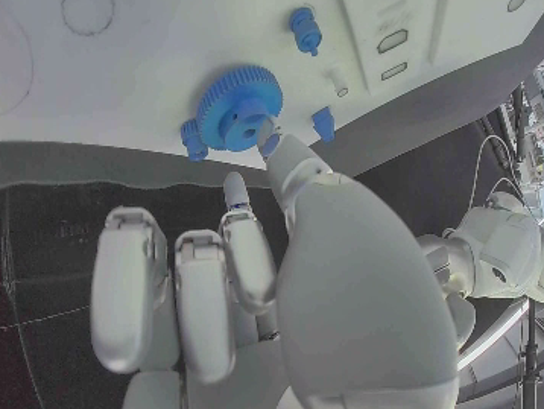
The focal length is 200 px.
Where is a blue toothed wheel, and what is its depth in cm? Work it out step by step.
Location: (231, 111)
Edge pixels: (208, 147), (266, 70)
Size in the image = √((266 - 208)² + (147 - 70)²) = 96 px
Real size ≈ 5.7 cm
Depth = focal length · real size / size in the image = 200 · 5.7 / 96 = 11.9 cm
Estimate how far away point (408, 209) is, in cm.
62.1
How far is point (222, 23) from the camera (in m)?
0.079
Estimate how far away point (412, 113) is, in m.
0.273
